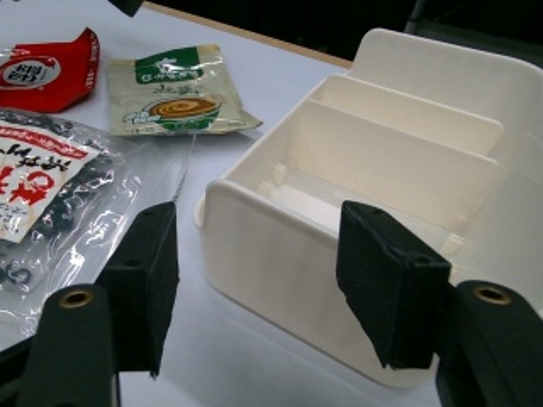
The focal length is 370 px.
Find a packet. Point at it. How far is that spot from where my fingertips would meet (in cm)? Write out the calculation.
Where the fingertips would meet: at (256, 225), depth: about 11.2 cm
Packet: at (170, 89), depth: about 38.2 cm
Ahead = object depth - fingertip depth = 38.2 - 11.2 = 27.0 cm
Right of the fingertips: about -6.7 cm
Down from the fingertips: about -12.5 cm
Total distance = sqrt(ahead^2 + right^2 + down^2) = sqrt(27.0^2 + (-6.7)^2 + (-12.5)^2) = 30.5 cm
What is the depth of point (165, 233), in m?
0.09
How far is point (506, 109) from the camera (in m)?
0.26
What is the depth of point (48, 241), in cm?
22.2
